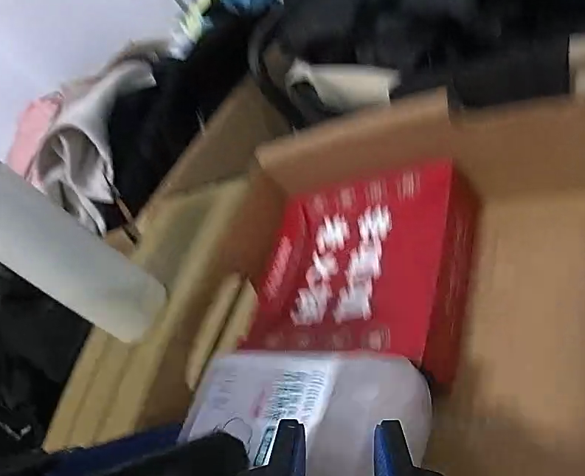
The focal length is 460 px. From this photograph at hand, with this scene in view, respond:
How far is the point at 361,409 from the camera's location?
0.450 ft

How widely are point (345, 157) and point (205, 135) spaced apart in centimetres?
36.5

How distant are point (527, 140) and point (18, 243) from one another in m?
0.33

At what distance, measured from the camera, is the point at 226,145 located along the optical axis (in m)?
0.58

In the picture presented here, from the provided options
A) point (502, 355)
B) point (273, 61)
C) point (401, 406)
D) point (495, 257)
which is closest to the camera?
point (401, 406)

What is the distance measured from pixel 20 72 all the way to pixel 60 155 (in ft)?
3.67

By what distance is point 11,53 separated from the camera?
1262mm

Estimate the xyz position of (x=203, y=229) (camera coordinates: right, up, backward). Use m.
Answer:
(-0.081, 0.009, -0.414)

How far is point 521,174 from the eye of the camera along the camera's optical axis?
200mm

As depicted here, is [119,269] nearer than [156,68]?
Yes

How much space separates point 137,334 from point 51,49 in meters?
1.25

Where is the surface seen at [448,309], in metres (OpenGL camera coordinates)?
(0.064, -0.029, -0.178)

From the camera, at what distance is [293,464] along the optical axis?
0.306ft

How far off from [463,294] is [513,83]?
0.18 metres

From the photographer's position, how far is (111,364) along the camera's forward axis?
1.254 feet

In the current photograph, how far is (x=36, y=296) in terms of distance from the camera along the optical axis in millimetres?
753

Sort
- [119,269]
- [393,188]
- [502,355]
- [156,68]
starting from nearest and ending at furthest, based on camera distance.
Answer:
[502,355], [393,188], [119,269], [156,68]

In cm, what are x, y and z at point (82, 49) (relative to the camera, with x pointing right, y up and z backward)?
(-62.3, 57.7, -116.6)

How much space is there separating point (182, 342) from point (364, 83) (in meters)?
0.30

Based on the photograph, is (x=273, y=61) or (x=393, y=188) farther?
(x=273, y=61)

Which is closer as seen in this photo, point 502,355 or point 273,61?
point 502,355

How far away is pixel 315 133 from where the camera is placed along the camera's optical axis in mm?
243

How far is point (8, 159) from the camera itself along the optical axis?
1227mm
